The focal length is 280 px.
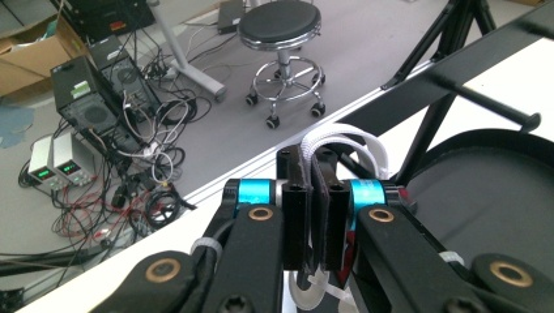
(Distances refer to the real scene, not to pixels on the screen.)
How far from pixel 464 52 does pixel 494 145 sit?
22.8 centimetres

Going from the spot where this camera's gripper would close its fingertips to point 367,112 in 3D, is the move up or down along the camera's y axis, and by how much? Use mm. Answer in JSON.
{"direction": "up", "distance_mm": 26}

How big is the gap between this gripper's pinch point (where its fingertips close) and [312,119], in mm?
1237

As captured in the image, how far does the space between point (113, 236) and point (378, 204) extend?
51.52 inches

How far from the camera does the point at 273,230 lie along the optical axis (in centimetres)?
6.6

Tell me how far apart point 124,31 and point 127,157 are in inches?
58.35

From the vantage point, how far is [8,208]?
53.31 inches

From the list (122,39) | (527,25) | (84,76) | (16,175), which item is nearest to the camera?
(527,25)

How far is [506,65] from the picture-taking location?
38.9 centimetres

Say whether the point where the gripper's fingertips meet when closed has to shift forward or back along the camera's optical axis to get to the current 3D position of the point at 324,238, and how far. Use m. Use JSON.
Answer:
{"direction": "back", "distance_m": 0.031}

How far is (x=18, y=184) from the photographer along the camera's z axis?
1.442m

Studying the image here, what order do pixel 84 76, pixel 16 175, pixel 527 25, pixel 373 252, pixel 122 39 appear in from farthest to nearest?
pixel 122 39 → pixel 16 175 → pixel 84 76 → pixel 527 25 → pixel 373 252

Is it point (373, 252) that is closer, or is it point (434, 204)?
point (373, 252)

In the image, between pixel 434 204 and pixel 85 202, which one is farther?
pixel 85 202

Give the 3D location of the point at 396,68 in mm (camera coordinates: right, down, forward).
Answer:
(627, -464, 1484)

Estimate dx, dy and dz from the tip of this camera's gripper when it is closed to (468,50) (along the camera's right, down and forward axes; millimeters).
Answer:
(81, -58, 20)

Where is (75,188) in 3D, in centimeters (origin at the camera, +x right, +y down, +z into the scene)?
(-95.8, 15.1, 133.4)

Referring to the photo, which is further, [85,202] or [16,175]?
[16,175]

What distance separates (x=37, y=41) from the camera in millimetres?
1760

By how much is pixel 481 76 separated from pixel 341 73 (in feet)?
3.928

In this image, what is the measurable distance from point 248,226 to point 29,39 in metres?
2.595

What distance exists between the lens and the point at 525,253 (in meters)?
0.245

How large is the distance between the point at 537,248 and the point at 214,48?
76.56 inches

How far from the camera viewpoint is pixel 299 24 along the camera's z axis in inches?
40.10

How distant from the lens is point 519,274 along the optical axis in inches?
2.12

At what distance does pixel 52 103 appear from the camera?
1880 mm

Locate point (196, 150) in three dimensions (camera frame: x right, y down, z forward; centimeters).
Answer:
(-38.2, -2.9, 134.6)
